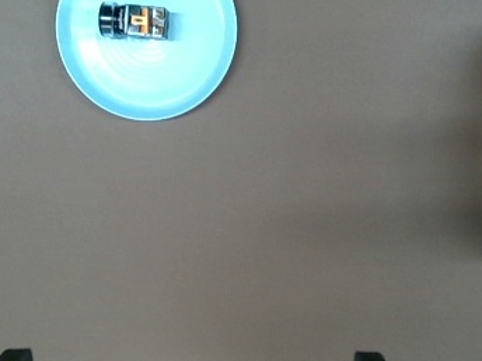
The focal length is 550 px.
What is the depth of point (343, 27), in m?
0.568
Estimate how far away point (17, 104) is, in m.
0.586
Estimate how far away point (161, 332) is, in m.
0.625
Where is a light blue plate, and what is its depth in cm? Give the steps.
Location: (140, 79)
Opposite edges: (56, 27), (236, 27)
Size in pixels = 236 - 56 = 180 px
Real size ~ 18.5 cm
Depth = focal length * real size / size in pixels = 550 * 18.5 / 180 = 56.5 cm
